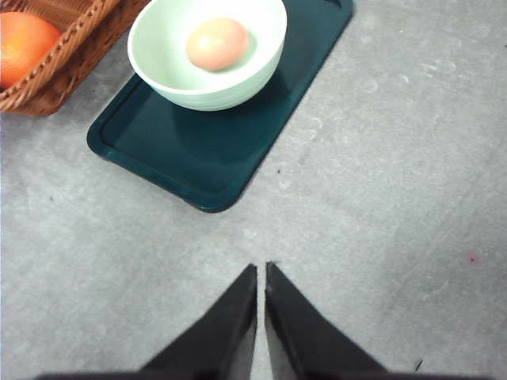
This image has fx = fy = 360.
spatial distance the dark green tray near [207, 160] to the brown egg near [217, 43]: 11 cm
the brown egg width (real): 6 cm
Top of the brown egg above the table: 4 cm
